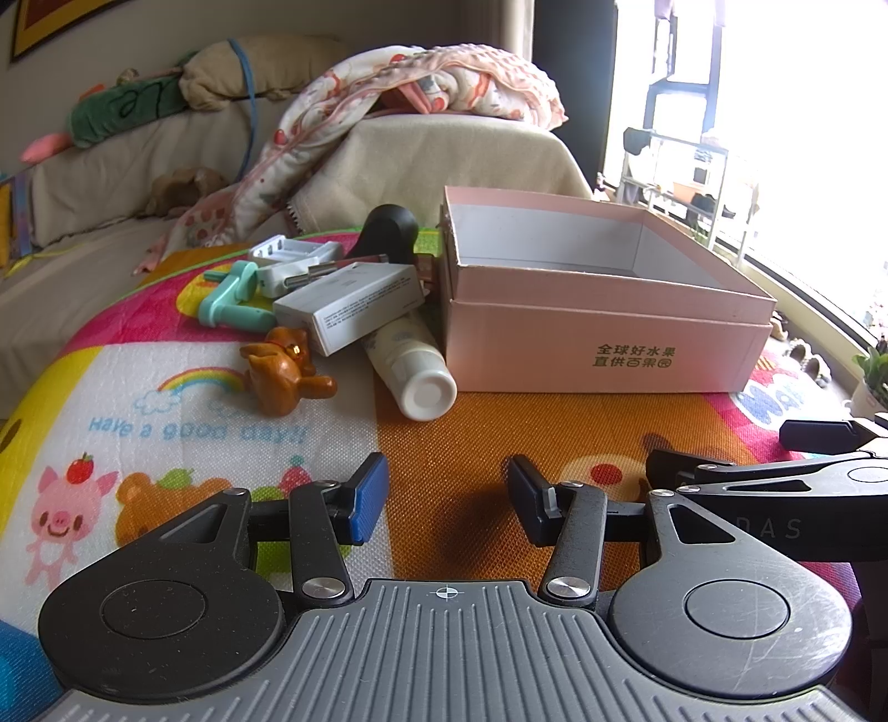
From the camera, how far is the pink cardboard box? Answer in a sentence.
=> The distance between the lens and the pink cardboard box is 0.196 meters.
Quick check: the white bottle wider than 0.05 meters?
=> no
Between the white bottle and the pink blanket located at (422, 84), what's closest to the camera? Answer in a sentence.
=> Between the white bottle and the pink blanket, the one that comes first in depth is the white bottle.
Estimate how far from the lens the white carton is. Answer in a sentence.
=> Seen from the camera, the white carton lies at a depth of 0.206 meters.
